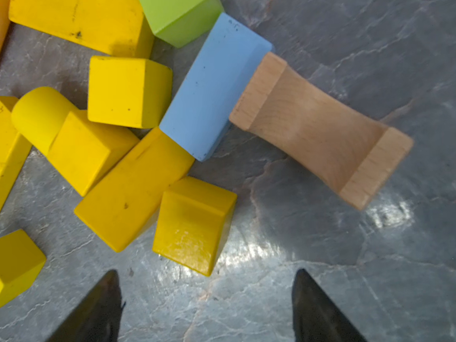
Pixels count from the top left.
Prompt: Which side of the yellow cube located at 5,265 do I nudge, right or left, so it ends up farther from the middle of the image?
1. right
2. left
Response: 1. right

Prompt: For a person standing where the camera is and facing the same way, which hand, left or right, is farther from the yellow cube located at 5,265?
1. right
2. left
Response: 1. right

